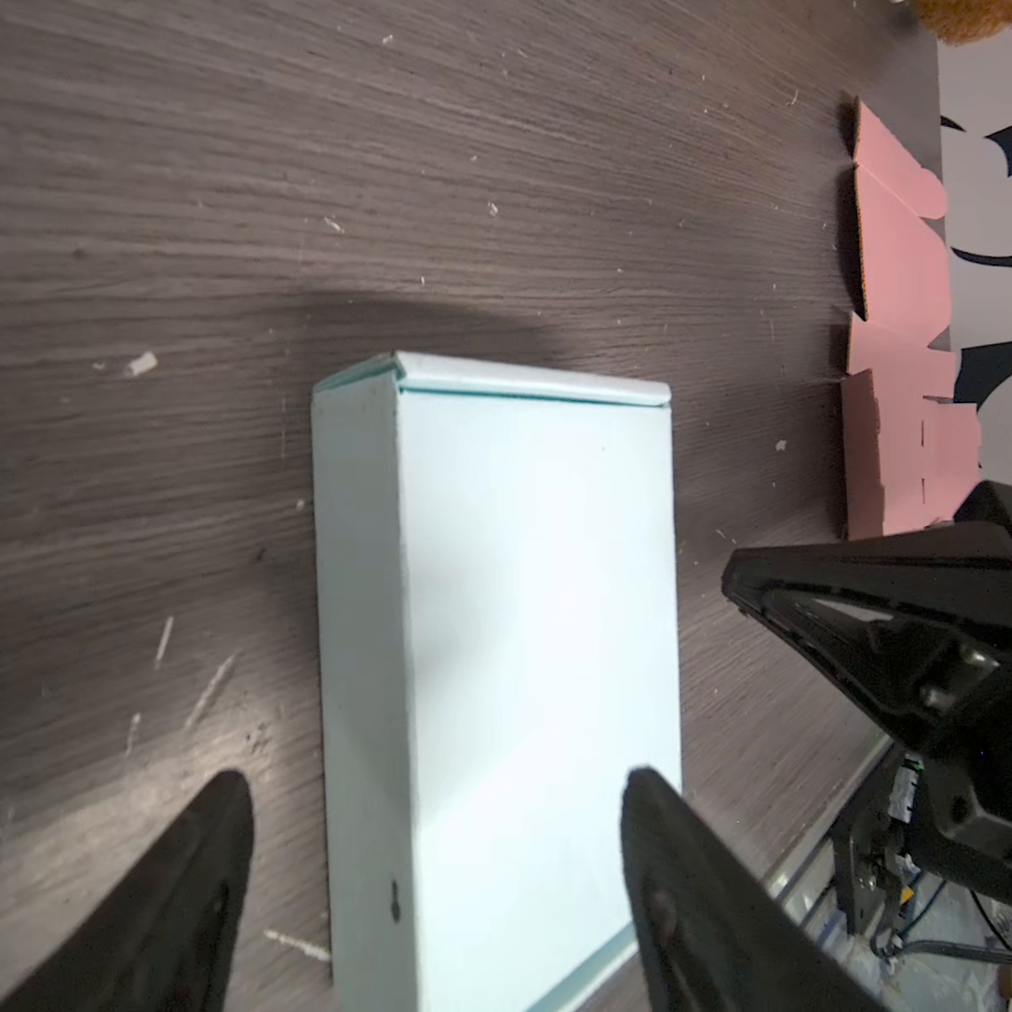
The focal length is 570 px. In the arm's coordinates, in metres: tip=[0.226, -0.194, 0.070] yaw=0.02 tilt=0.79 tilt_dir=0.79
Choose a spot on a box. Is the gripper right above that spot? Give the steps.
Box: pixel (491, 476)
Going straight down, the gripper lands at: (280, 708)
Offset right in the image ≈ 0.033 m
Offset up in the image ≈ 0.054 m
Image right, in the arm's axes = (cos(yaw), sin(yaw)) = (cos(0.02), sin(0.02)) = (1.000, 0.020)
Image up, in the arm's axes = (-sin(yaw), cos(yaw)) = (-0.020, 1.000)
Move = offset right · image right + offset up · image up = 0.033 · (1.000, 0.020) + 0.054 · (-0.020, 1.000) = (0.032, 0.055) m
Target = tip + move = (0.226, -0.194) + (0.032, 0.055) = (0.258, -0.139) m
Length of the move = √(0.032² + 0.055²) = 0.064 m
Lined up (within 0.02 m)? 0.064 ≥ 0.02, so no
